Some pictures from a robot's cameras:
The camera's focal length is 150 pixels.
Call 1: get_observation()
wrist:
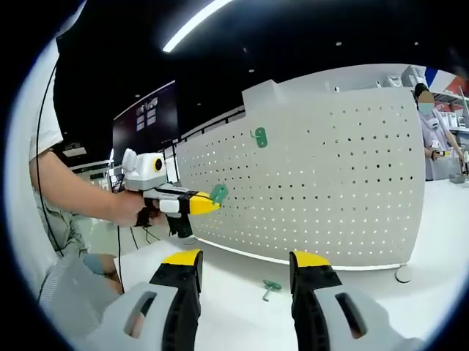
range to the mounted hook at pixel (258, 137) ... 33.1cm
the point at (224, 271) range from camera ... 35.1cm
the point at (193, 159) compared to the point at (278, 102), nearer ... The point at (193, 159)
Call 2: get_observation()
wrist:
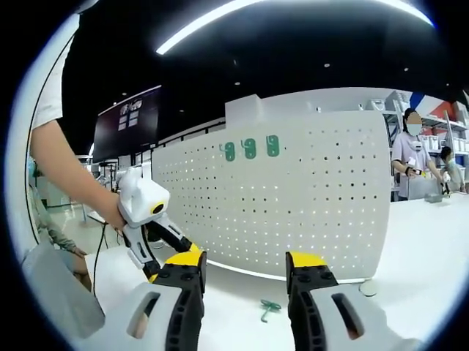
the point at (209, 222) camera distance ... 40.3cm
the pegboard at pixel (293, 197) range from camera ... 29.6cm
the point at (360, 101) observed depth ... 190.0cm
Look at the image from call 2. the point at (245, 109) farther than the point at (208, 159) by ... 249.2cm
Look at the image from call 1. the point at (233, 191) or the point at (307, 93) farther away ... The point at (307, 93)
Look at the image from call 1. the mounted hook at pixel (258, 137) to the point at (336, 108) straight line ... 17.6cm
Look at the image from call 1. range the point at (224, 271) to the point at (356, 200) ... 35.0cm
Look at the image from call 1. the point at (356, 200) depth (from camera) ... 23.1cm
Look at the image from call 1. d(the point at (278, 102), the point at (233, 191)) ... 269.7cm
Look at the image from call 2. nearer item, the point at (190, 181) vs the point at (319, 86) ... The point at (190, 181)
